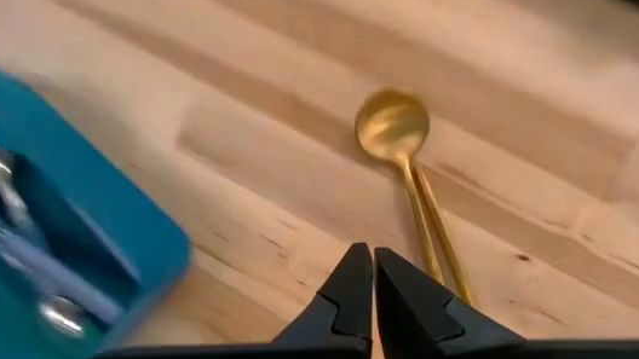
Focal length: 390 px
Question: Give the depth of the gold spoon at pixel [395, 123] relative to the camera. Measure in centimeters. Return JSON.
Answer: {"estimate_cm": 21.3}

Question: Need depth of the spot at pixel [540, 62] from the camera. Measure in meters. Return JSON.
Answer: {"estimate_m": 0.210}

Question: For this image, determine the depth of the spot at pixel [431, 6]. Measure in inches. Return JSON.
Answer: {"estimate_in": 8.6}

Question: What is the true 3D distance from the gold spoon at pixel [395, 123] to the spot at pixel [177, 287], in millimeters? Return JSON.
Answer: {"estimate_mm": 162}

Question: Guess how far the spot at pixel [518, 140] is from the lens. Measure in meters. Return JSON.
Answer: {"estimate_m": 0.212}

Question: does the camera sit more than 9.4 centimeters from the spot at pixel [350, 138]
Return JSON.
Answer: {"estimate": true}

